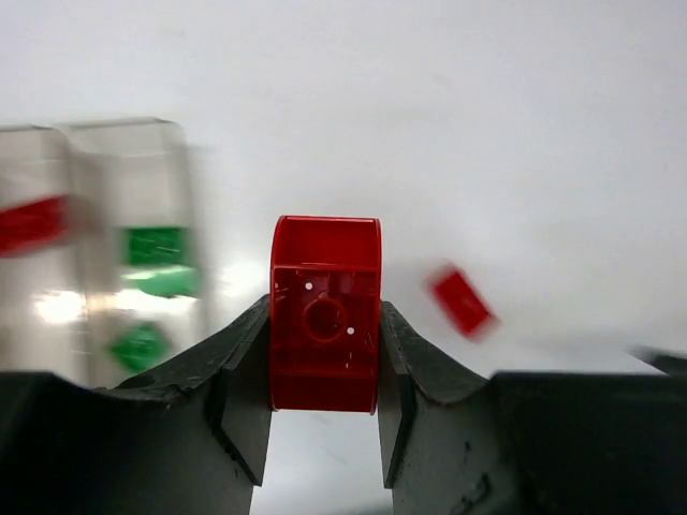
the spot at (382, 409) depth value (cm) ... 12.0
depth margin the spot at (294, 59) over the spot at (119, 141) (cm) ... 5.7
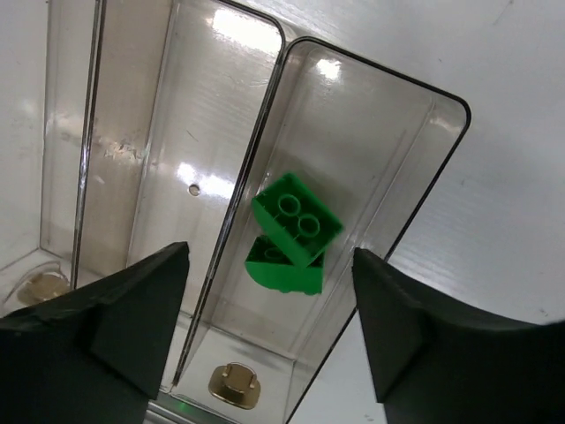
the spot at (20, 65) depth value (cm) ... 22.5
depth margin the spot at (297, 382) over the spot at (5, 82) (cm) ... 4.9
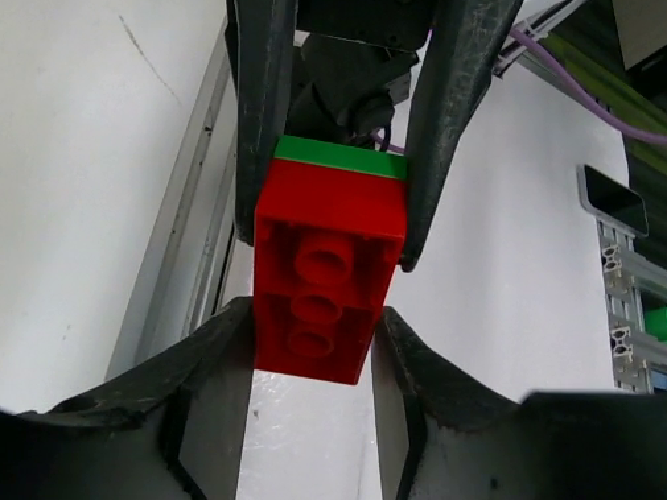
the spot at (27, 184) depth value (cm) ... 37.3
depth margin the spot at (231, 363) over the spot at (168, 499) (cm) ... 4.1
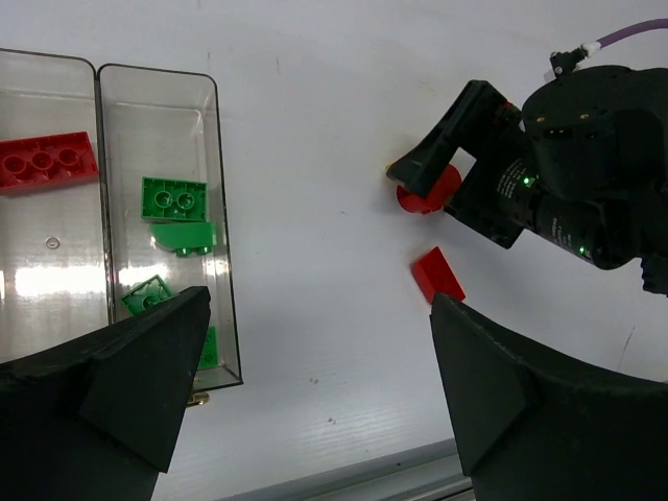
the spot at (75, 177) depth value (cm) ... 29.2
